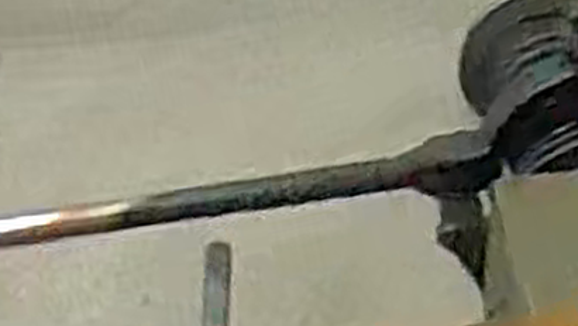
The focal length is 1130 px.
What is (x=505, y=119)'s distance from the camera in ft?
2.017

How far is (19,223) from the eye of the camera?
2.115 ft

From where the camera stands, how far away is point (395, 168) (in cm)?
62.9

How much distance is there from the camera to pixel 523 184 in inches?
19.09

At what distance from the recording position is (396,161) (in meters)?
0.626

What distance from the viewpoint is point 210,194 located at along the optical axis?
2.090 feet

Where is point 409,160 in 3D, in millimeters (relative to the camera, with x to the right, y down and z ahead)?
(67, -1, 625)

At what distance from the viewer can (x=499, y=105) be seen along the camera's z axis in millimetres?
617

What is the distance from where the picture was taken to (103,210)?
634mm

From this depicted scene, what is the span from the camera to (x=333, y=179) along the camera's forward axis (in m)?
0.635

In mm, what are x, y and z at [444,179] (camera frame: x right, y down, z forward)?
(88, 10, 635)
